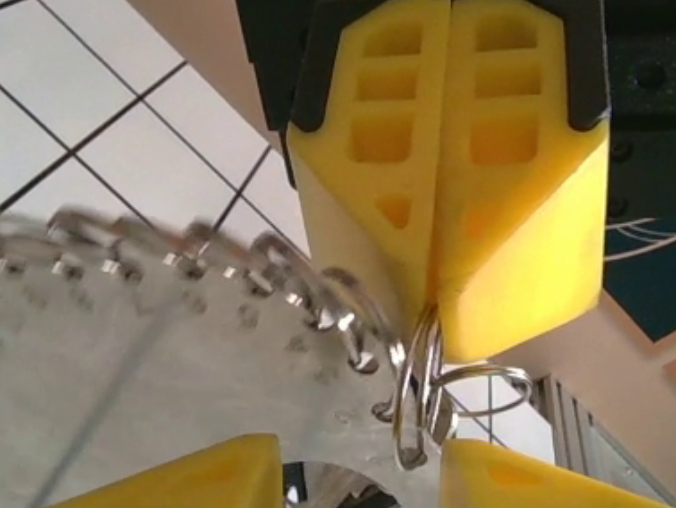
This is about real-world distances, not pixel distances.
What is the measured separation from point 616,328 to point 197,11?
53.8 cm

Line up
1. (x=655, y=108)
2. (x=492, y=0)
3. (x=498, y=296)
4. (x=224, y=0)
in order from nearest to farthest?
(x=498, y=296) < (x=492, y=0) < (x=655, y=108) < (x=224, y=0)

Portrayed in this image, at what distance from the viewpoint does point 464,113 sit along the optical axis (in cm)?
11.1

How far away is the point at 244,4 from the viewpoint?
159mm

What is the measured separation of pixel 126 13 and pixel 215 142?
130 mm

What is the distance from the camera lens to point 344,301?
0.102 meters

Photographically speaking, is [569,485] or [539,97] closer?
[569,485]

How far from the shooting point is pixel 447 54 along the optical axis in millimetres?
120

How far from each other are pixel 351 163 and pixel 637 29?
83mm

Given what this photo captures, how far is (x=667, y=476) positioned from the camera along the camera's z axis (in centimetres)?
84.8

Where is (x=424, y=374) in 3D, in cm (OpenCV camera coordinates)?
(1.2, 1.7, 10.0)

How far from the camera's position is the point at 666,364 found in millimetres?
771

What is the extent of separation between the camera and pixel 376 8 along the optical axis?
0.430 ft

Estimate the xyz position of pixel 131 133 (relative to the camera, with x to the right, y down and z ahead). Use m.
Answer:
(-0.141, -0.083, 0.483)

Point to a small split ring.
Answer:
(412, 397)

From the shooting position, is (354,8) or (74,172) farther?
(74,172)

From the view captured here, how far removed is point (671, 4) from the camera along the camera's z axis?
148 mm

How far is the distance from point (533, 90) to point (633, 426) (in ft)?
2.630
